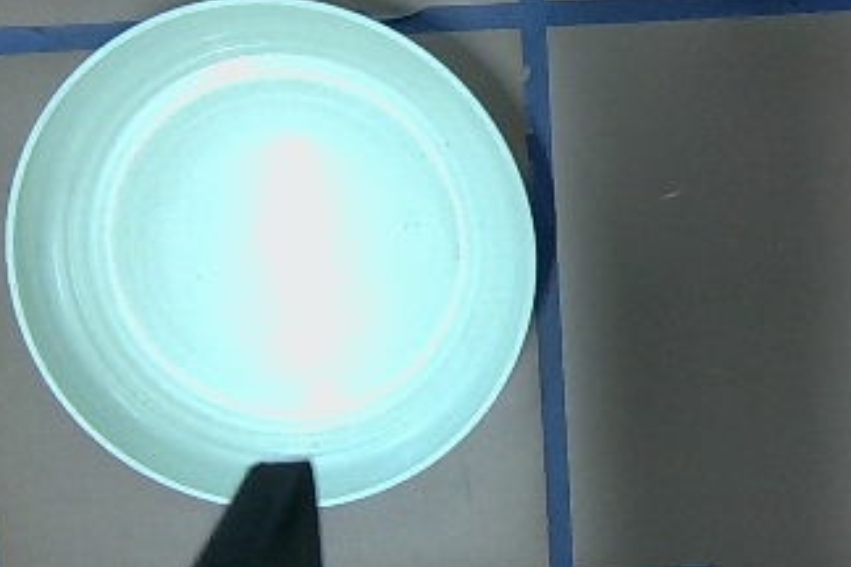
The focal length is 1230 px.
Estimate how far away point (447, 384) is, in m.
0.483
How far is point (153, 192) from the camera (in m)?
0.472
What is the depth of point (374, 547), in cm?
51.0
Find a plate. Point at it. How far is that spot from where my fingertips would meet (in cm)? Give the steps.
Where the fingertips would meet: pixel (684, 492), depth ≈ 15.9 cm
Plate: pixel (269, 240), depth ≈ 47.8 cm
Ahead = object depth − fingertip depth = 47.8 − 15.9 = 31.9 cm
Right of the fingertips ≈ -13.9 cm
Down from the fingertips ≈ -2.1 cm
Total distance = √(ahead² + right² + down²) = √(31.9² + (-13.9)² + (-2.1)²) = 34.9 cm
